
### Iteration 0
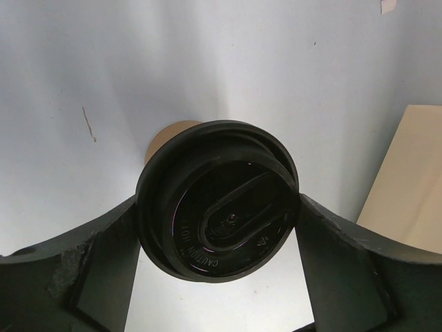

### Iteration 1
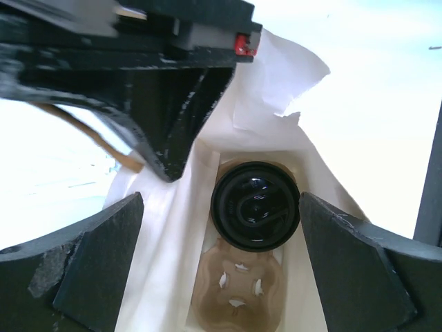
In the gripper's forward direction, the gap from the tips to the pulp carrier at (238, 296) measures 0.8 centimeters.
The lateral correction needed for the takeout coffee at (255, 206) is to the right.
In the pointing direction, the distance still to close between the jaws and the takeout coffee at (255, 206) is 5.4 centimeters.
